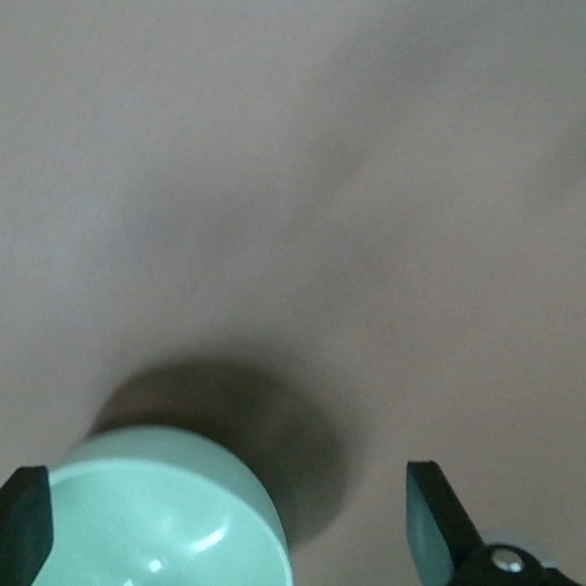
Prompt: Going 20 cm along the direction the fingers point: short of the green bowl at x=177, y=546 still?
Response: No

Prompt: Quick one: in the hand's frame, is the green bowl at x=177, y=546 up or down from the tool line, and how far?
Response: The gripper should go 10.6 cm down.

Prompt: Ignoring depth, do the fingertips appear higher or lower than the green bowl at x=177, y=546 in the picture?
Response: In the picture, the fingertips appear higher than the green bowl at x=177, y=546.

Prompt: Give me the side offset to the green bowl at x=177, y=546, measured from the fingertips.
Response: Should be 3.5 cm to the left.

